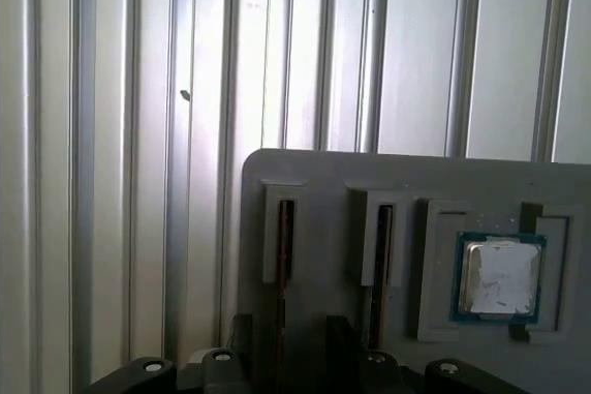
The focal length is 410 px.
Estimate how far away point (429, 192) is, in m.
0.166
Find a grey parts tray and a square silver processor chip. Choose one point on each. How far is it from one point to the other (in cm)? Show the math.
Grey parts tray: pixel (440, 199), depth ≈ 16.2 cm
Square silver processor chip: pixel (500, 266), depth ≈ 16.0 cm
Offset in the image plane ≈ 3.5 cm
Depth offset = 16.2 - 16.0 = 0.2 cm
Total distance = √(offset in the image plane² + depth offset²) = √(3.5² + 0.2²) = 3.5 cm
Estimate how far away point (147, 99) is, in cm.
16.9
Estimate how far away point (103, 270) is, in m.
0.175
